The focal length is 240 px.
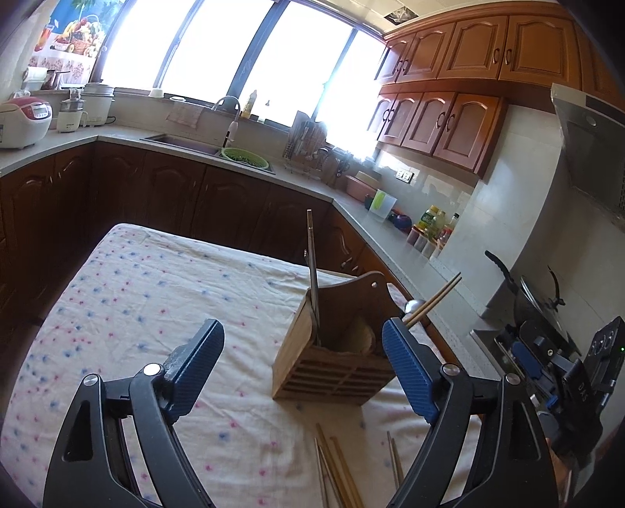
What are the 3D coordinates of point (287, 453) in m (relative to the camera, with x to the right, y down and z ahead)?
(-0.015, 0.226, 0.209)

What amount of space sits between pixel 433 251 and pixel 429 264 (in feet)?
0.33

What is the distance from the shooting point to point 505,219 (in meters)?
0.65

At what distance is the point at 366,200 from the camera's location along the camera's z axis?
1495 millimetres

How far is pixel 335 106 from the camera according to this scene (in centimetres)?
171.0

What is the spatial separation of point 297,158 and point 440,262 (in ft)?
3.61

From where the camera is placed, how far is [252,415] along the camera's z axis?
24.0 centimetres

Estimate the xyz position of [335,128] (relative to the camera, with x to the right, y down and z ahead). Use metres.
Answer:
(0.293, -1.066, 1.801)

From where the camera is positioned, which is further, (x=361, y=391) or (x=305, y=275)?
(x=305, y=275)

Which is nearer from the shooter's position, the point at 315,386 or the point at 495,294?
the point at 315,386

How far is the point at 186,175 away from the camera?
1.10m

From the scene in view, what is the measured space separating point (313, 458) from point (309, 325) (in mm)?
173

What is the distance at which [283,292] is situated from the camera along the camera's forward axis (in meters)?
0.48

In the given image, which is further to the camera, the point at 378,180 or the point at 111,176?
the point at 378,180

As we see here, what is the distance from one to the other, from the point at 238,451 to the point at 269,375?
0.409ft

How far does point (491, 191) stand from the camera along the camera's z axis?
0.72 metres

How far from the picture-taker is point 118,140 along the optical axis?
2.915ft

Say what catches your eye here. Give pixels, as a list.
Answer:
- slatted matt wooden holder (336, 351)
